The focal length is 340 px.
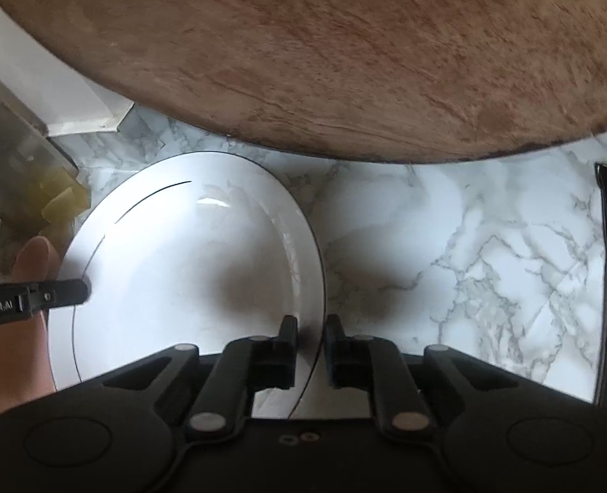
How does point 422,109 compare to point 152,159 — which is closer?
point 422,109

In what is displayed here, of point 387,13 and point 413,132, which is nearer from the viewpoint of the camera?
point 387,13

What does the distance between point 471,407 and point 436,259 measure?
0.135 metres

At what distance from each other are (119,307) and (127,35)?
16.5 cm

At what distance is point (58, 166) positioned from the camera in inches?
10.26

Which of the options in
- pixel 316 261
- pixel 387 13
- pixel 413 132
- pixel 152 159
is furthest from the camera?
pixel 152 159

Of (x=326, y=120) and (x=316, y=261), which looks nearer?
(x=316, y=261)

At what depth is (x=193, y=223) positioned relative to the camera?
0.660 feet

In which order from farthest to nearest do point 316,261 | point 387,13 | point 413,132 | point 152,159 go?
point 152,159 → point 413,132 → point 316,261 → point 387,13

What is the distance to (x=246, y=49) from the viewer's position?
14.5 cm

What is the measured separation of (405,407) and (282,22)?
147 mm

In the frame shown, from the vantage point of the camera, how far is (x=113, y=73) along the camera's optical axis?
0.561 ft

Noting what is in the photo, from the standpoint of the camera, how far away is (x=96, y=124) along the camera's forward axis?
0.783 ft

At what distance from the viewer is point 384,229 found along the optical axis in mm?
198

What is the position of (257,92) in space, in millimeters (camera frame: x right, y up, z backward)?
(-26, 85, -176)

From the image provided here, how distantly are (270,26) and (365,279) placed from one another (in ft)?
0.456

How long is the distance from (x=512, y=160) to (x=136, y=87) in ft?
0.816

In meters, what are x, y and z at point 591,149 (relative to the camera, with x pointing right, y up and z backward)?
(0.210, 0.071, -0.178)

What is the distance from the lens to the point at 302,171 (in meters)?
0.230

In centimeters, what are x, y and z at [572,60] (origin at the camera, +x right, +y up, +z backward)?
(11.3, 7.8, -9.5)

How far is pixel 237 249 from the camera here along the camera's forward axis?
0.188 meters

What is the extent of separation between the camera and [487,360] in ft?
0.507

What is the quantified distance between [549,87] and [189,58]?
0.586 ft
